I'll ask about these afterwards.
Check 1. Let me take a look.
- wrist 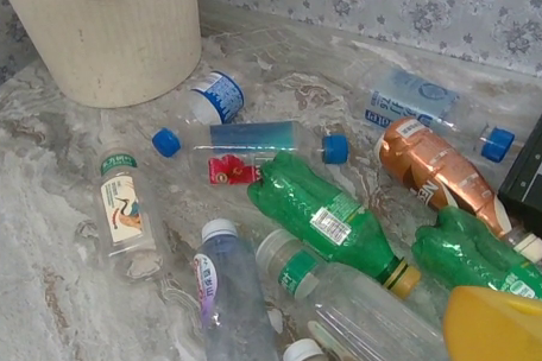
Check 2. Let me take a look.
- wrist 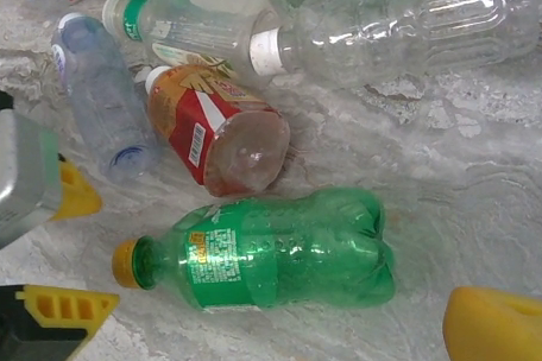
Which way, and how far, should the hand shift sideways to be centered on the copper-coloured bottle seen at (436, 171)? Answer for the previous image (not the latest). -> right: 20 cm
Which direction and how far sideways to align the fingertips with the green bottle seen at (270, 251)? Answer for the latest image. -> right: 3 cm
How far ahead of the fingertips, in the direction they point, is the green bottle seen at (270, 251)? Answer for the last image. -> approximately 11 cm
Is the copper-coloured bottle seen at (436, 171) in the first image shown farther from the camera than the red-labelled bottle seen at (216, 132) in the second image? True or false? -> true
